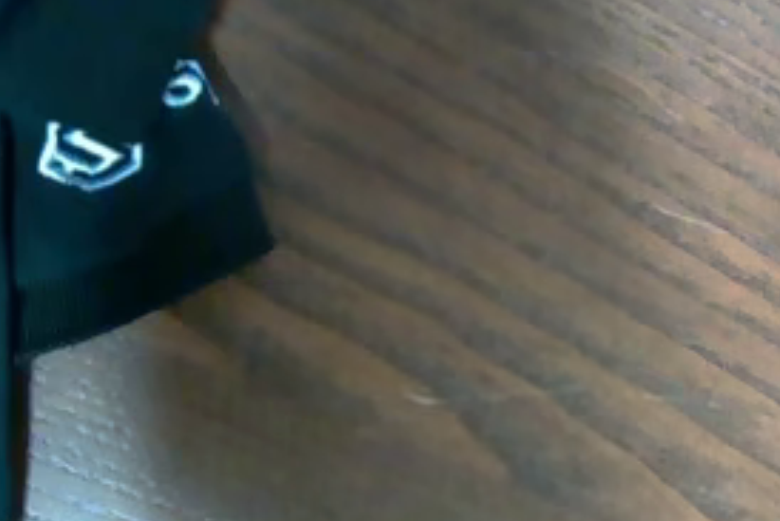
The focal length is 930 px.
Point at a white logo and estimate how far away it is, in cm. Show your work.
Pixel: (86, 166)
Endpoints: (44, 150), (132, 173)
Span in pixels = √((132 − 44)² + (173 − 150)²) = 91 px
Real span ≈ 1.5 cm
Depth = focal length × real span ÷ span in pixels = 930 × 1.5 ÷ 91 = 15.3 cm
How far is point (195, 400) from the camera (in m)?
0.179
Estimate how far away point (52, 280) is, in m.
0.161
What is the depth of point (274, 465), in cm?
18.3
